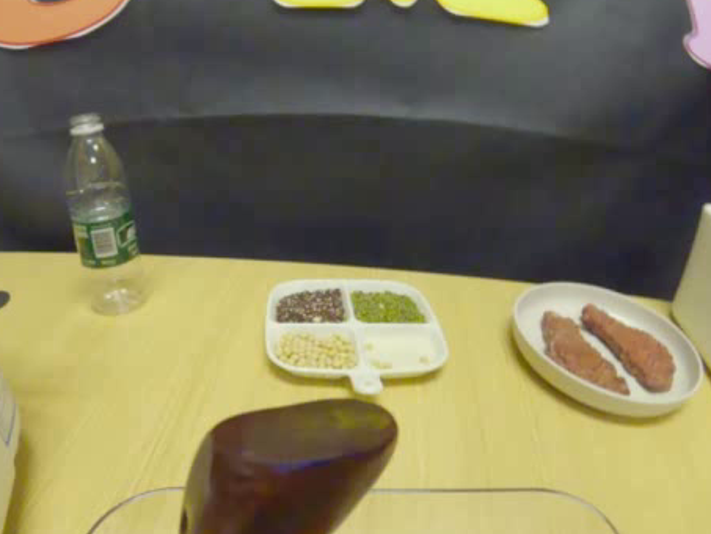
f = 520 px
> Where in the image do you see a wooden table, and how far from the camera (in metres)?
<135, 404>, 0.347 m
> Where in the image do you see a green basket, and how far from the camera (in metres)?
I'd need a view that shows the green basket, and this one doesn't.
